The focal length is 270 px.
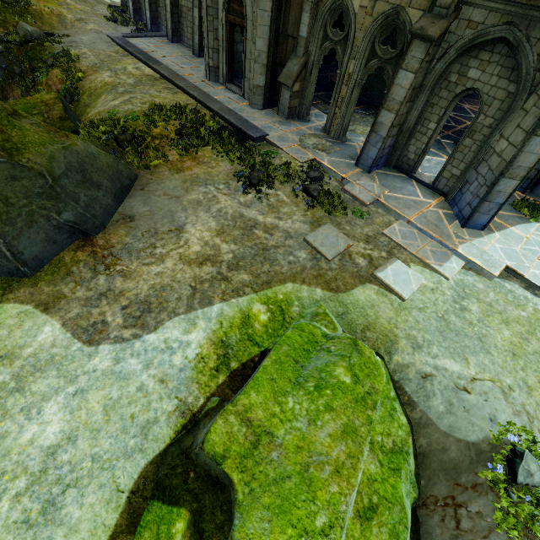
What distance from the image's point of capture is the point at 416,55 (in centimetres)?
764

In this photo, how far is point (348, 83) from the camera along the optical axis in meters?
10.1

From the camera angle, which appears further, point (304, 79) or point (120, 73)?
point (120, 73)

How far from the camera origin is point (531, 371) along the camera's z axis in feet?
19.3

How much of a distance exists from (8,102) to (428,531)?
17.4m

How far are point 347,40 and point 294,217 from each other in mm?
6923

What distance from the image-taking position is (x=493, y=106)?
7.56m

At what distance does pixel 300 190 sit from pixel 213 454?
25.5ft

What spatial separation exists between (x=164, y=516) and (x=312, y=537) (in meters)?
2.03

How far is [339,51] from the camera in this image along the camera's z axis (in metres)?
9.88

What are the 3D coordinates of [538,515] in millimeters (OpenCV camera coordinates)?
(4553, 4167, 4574)

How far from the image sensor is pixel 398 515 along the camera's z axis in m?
4.16

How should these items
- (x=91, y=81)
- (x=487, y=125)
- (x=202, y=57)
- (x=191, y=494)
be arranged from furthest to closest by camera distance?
(x=202, y=57) > (x=91, y=81) > (x=487, y=125) > (x=191, y=494)

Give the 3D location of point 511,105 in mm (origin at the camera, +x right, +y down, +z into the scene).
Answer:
(6477, -4397, 7234)

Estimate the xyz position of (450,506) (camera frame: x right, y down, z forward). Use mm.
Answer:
(3399, 4444, 5070)

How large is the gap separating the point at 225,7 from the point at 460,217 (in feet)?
43.0

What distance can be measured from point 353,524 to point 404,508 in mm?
1197

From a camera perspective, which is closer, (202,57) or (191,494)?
(191,494)

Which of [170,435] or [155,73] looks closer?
[170,435]

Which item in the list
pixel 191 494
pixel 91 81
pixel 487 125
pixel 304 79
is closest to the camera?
pixel 191 494

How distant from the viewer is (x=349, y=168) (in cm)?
1004

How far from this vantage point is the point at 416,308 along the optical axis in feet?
21.4

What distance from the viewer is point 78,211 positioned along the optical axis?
260 inches
